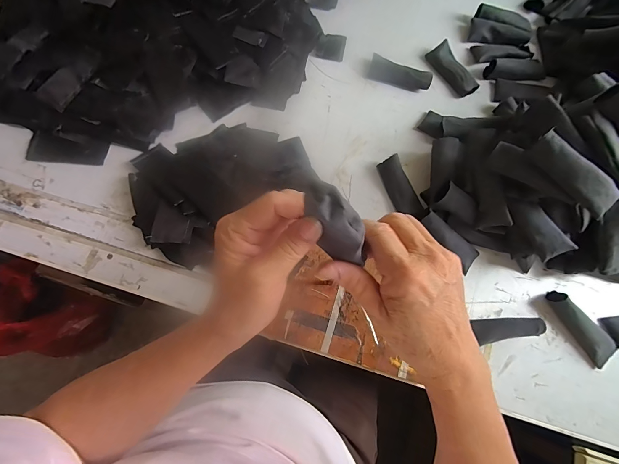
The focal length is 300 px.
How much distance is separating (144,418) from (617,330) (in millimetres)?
581

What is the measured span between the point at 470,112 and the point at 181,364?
1.831ft

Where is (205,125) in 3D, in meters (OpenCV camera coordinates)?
(-0.168, -0.172, 0.486)

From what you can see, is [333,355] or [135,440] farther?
[333,355]

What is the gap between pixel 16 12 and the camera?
50.7cm

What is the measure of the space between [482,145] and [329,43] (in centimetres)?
32.3

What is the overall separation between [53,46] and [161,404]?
0.582 meters

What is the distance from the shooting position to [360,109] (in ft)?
1.678

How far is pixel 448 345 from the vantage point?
0.632 ft

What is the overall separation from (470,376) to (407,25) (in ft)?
2.026

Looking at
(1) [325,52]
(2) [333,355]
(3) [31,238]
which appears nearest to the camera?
(2) [333,355]

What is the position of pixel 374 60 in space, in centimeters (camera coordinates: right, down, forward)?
(11.3, -29.9, 52.2)

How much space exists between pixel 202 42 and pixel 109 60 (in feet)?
0.487

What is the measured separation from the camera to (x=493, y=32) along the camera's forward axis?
0.537 meters

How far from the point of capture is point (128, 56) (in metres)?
0.472

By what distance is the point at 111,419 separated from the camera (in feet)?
0.762

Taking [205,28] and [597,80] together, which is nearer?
[597,80]

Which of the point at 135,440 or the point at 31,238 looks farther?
the point at 31,238

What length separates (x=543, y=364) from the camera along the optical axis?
40.5cm

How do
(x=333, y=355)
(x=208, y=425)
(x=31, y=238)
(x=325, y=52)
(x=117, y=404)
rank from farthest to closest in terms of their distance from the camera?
(x=325, y=52) > (x=31, y=238) > (x=333, y=355) > (x=208, y=425) > (x=117, y=404)

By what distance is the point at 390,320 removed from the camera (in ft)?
0.633

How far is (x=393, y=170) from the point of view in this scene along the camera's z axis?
45.5cm

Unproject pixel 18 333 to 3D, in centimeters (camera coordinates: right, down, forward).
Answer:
(-81.3, 28.5, 83.7)
